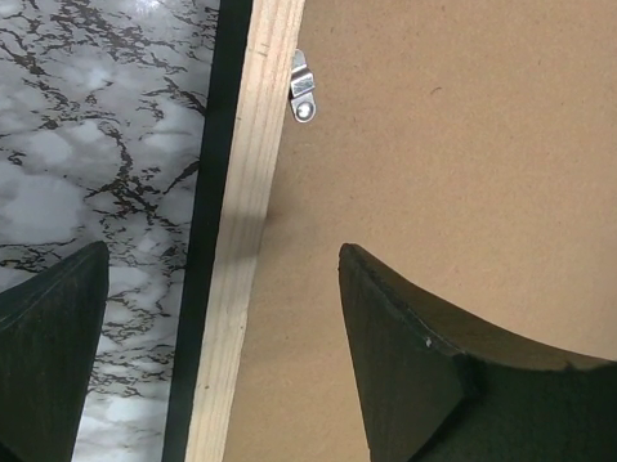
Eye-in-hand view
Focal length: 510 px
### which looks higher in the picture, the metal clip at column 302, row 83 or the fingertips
The metal clip at column 302, row 83 is higher in the picture.

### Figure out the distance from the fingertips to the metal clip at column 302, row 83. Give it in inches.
Close to 2 inches.

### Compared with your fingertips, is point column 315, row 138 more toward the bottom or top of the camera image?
Point column 315, row 138 is closer to the top edge than the fingertips.

